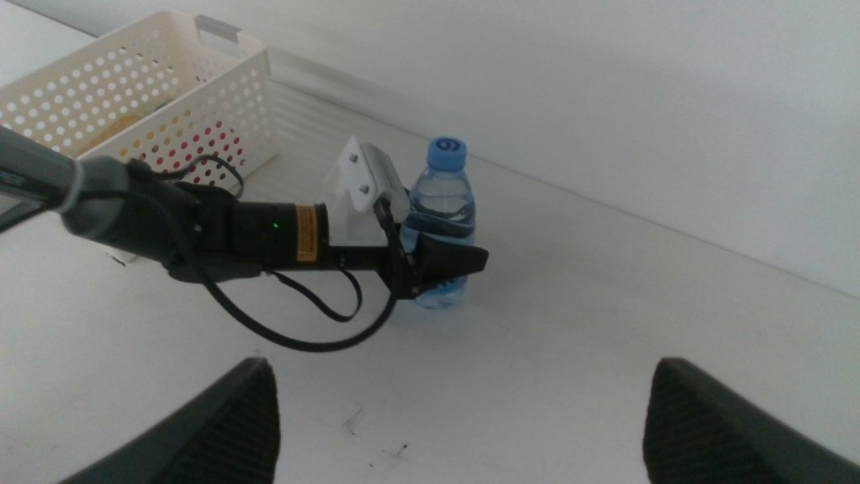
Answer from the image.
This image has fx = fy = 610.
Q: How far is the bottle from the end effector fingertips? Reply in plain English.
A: Looks like 15.2 inches.
